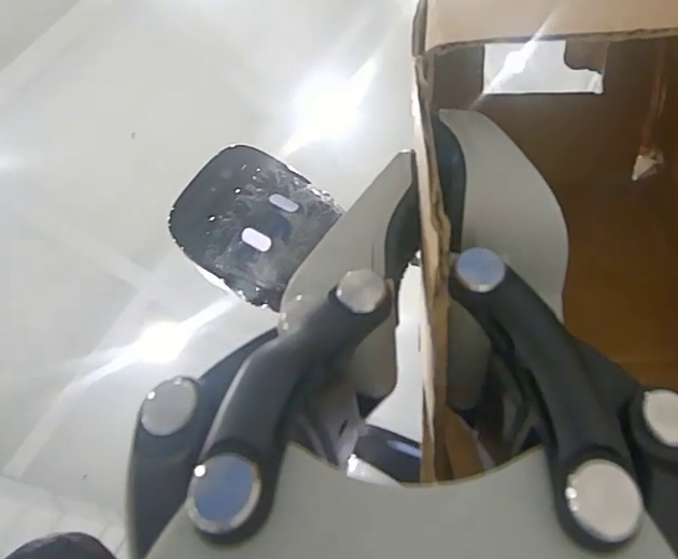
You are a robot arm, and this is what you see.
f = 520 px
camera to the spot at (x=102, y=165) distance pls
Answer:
Approx. 3.67 m
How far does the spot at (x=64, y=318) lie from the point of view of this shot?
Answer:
Approx. 4.01 m
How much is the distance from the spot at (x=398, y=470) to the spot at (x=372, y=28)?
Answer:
Approx. 4.06 m
